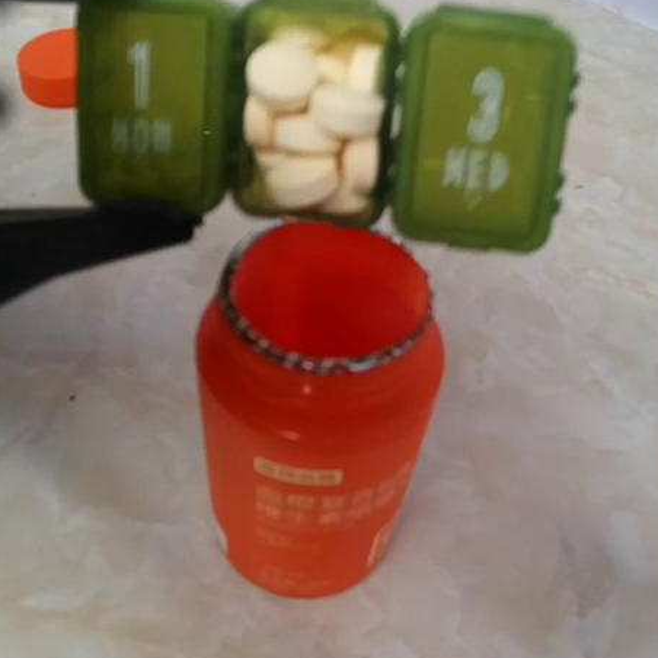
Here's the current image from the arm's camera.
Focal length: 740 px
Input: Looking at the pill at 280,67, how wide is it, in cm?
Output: 1.2
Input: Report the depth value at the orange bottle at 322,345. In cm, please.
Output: 14.0
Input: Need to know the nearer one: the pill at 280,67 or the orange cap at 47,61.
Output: pill
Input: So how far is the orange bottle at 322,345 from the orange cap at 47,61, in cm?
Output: 27.8
